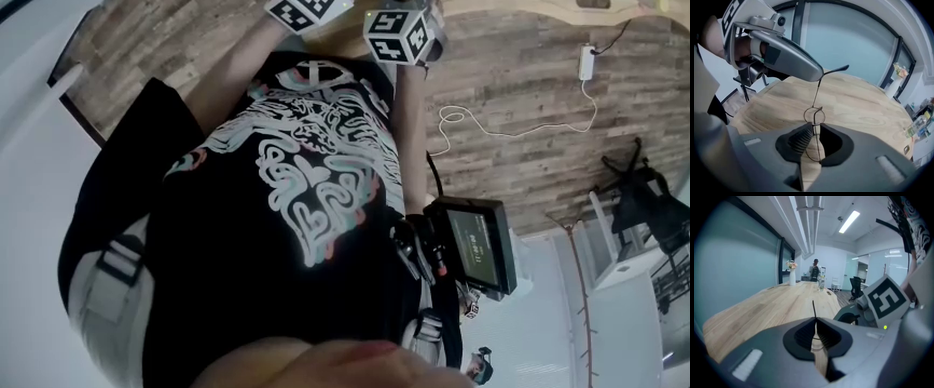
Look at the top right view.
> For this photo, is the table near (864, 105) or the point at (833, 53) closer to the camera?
table near (864, 105)
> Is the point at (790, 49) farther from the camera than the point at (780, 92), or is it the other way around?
point at (780, 92)
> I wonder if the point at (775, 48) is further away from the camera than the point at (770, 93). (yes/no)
No.
